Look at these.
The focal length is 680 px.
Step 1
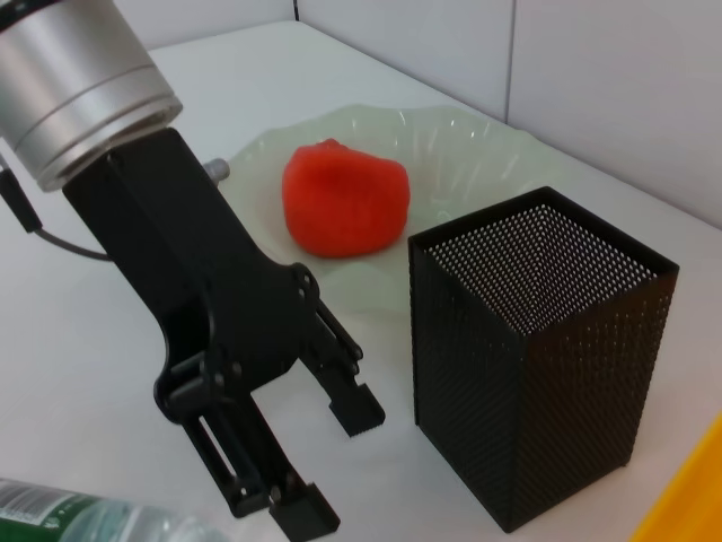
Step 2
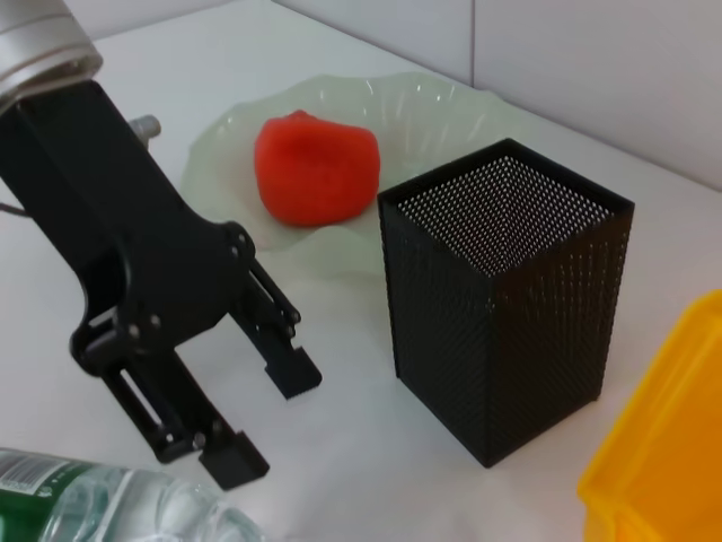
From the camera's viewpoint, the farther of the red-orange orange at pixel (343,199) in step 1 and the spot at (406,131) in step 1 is the spot at (406,131) in step 1.
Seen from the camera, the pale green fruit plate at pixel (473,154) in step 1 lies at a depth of 19 inches.
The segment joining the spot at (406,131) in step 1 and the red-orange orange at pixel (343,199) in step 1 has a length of 4 inches.
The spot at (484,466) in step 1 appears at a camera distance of 11 inches.
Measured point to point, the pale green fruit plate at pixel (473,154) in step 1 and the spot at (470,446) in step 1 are 10 inches apart.
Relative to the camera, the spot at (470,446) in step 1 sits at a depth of 11 inches.
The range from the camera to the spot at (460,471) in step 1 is 12 inches.
